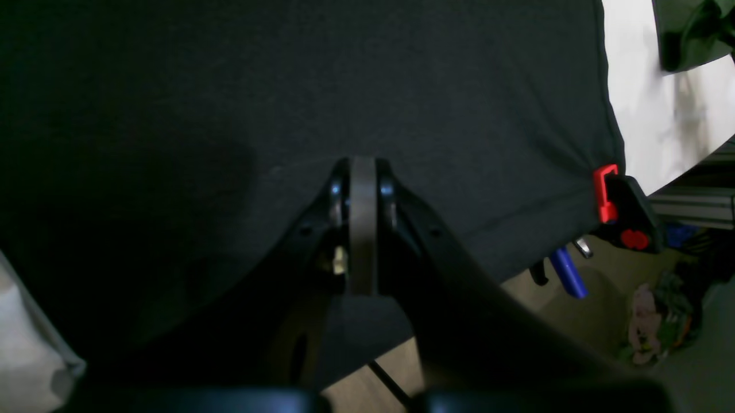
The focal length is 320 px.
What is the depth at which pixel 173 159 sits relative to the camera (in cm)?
14.9

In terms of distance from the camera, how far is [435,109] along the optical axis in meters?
0.217

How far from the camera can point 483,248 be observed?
244mm

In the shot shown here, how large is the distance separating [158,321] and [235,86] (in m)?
0.122

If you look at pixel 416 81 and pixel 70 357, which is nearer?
pixel 70 357

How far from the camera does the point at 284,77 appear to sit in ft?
0.558

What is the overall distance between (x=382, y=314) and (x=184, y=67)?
0.592 feet

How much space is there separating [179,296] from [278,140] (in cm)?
9.3

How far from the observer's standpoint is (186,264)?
0.507 feet

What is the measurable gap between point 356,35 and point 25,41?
0.491ft

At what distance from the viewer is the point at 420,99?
211 millimetres

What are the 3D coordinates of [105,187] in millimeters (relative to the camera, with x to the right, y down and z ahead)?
(-116, -8, 138)

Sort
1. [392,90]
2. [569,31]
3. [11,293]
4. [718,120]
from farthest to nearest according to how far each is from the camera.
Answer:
[718,120] > [569,31] > [392,90] > [11,293]

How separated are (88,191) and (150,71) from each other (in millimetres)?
60

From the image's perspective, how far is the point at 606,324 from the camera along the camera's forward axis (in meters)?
1.514

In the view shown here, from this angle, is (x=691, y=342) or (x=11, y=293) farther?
(x=691, y=342)

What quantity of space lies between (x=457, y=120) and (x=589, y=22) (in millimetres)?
194

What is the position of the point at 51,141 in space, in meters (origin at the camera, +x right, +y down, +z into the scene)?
(-0.131, -0.027, 0.128)

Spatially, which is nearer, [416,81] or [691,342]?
[416,81]

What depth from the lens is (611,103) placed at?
0.316 meters

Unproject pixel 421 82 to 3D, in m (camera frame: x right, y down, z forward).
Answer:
(0.035, -0.083, 0.210)

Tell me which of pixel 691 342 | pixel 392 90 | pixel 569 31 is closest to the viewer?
pixel 392 90

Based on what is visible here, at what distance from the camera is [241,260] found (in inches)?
6.55
